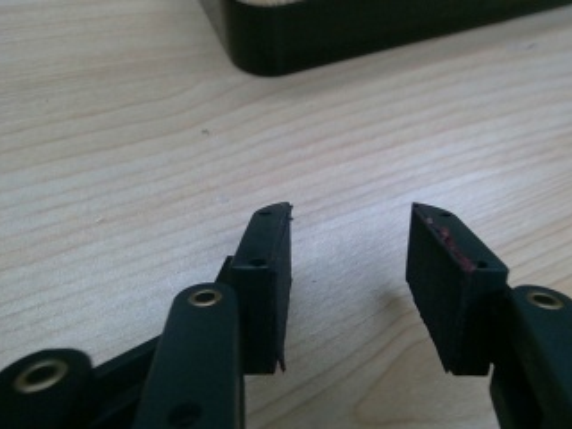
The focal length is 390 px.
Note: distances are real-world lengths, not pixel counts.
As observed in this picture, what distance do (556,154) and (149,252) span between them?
0.488 ft

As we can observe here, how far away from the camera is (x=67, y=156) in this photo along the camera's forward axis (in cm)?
13.7

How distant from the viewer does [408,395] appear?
0.098m

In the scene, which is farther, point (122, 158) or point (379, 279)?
point (122, 158)

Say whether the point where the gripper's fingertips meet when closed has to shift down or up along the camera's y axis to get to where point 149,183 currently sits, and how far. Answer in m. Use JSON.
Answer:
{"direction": "up", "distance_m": 0.018}

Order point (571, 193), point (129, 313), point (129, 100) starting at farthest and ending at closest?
1. point (129, 100)
2. point (571, 193)
3. point (129, 313)

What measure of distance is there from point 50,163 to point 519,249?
6.19 inches

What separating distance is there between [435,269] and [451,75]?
0.115 m

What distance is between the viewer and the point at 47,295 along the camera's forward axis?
112mm

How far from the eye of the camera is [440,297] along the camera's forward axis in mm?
77

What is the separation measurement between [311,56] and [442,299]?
0.116 m

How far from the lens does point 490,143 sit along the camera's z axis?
14.2 cm

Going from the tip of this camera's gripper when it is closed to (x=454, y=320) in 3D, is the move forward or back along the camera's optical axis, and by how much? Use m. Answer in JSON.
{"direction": "back", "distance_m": 0.041}

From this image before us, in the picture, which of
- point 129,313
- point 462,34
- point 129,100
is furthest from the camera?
point 462,34

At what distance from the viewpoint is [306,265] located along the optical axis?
0.383ft

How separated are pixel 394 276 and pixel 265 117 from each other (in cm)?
7.6

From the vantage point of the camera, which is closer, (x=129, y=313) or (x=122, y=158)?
(x=129, y=313)

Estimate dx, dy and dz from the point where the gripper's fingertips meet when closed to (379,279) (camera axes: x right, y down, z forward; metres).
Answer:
(0.010, 0.012, 0.002)

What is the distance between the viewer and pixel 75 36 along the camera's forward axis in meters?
0.171

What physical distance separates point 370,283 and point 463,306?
46 mm

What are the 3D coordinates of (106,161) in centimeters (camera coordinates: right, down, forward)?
(-6.1, -1.8, 13.6)

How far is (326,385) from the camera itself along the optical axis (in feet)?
0.327

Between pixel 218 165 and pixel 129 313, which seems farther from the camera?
pixel 218 165

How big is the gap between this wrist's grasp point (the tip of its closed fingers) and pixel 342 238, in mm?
9

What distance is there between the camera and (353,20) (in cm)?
14.9

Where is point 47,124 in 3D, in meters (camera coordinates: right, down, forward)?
(-0.085, -0.032, 0.145)

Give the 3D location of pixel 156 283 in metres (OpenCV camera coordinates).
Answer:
(-0.037, 0.020, 0.114)
